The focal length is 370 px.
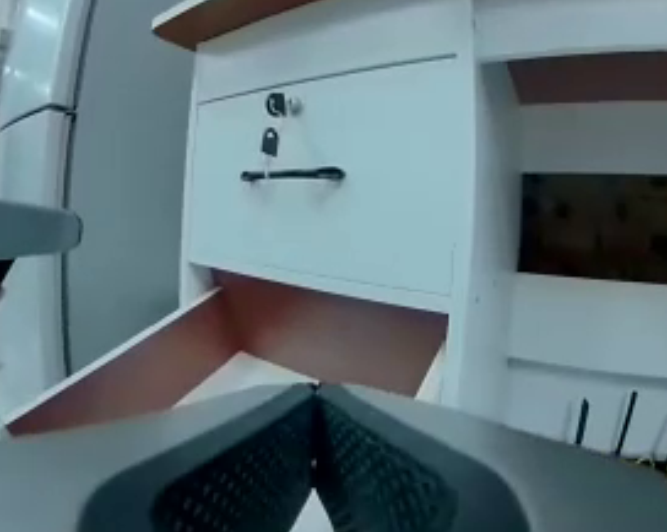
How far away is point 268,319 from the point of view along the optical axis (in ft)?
1.401

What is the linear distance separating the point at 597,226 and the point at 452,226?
57.4 cm

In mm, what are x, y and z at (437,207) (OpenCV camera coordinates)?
(75, -41, 259)

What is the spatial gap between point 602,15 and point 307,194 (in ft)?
0.885

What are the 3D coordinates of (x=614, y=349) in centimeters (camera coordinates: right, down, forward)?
(45.5, 15.0, 53.1)

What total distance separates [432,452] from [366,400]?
0.030 metres

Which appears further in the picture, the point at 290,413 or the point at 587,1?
the point at 587,1

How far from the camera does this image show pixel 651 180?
0.569 m

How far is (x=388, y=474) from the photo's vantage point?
0.271ft

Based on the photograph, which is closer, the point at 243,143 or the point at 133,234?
the point at 243,143

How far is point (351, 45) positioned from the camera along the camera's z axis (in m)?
0.278

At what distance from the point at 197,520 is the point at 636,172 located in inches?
27.19

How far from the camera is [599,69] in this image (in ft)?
1.301

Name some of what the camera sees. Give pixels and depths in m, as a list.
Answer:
- open drawer (177, 356): 0.406 m

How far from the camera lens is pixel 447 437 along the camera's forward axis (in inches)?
3.23

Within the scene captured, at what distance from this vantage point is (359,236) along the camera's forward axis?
29.5cm

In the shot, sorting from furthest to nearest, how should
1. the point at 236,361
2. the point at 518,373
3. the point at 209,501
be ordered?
the point at 518,373
the point at 236,361
the point at 209,501

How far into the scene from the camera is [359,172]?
28.9 cm
